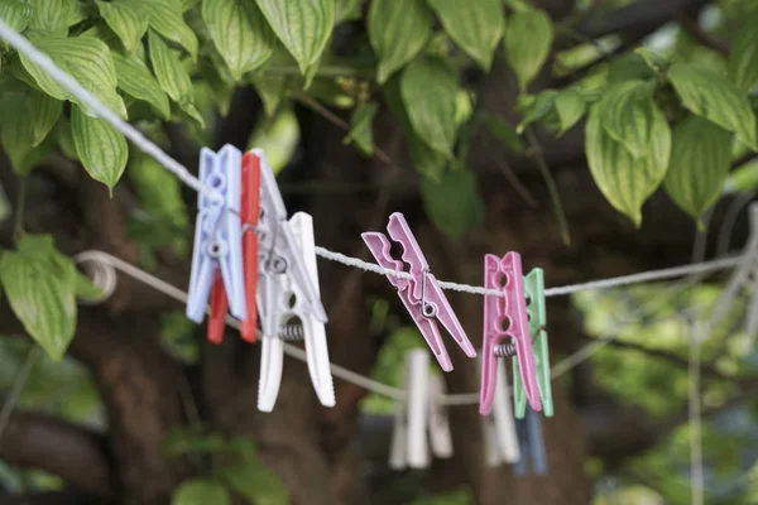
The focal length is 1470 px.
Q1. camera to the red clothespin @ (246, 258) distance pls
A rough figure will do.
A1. 567 mm

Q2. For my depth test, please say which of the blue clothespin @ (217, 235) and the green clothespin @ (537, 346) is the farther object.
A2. The green clothespin

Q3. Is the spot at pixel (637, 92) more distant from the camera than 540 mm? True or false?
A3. True

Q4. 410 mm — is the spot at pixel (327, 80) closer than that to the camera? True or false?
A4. False

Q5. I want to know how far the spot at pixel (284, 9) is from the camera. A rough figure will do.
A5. 613 mm

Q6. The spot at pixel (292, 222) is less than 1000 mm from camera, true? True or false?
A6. True

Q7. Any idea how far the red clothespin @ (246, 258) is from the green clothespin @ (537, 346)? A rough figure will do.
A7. 160 mm

